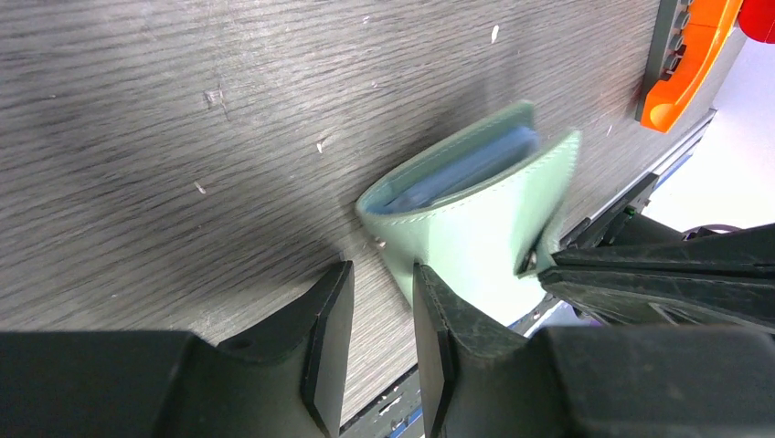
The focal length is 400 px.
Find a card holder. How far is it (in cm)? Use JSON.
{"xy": [472, 230], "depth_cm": 13.4}
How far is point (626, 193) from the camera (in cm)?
42.3
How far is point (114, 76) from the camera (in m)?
0.074
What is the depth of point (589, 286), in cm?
14.2
